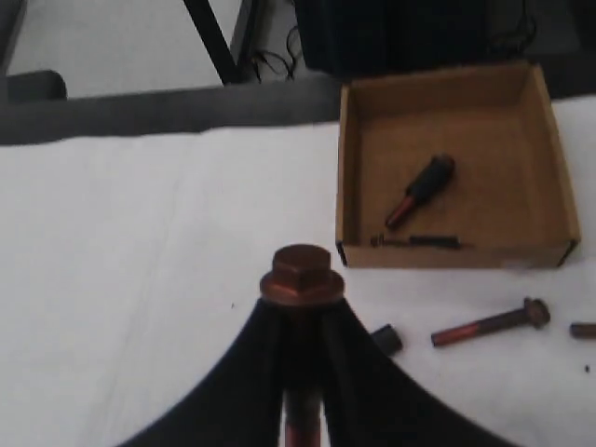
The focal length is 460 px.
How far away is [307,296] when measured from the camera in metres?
0.101

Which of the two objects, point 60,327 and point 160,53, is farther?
point 160,53

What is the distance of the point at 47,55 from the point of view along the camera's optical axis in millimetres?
1814

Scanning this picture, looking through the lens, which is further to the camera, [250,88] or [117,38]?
[117,38]

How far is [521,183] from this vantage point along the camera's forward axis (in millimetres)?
321

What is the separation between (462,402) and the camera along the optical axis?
27.0 centimetres

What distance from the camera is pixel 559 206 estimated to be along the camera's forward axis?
0.937 feet

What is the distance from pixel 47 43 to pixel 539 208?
2051 millimetres

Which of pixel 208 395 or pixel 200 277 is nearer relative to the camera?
pixel 208 395

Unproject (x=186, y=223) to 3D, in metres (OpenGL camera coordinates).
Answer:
(-0.093, -0.018, -0.378)

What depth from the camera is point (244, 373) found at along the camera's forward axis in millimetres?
80

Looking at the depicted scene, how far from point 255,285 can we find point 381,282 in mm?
92

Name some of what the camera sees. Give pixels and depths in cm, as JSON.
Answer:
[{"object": "cardboard box", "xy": [447, 254], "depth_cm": 29.2}, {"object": "copper-coloured bolt", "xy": [300, 277], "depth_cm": 10.0}]

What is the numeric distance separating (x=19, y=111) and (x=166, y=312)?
12.63 inches

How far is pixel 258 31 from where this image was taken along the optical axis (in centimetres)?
157.1

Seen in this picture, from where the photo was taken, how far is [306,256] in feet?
0.345

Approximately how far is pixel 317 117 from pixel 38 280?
272 mm

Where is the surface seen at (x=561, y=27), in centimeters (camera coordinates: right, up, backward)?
(72.3, 48.0, -126.8)
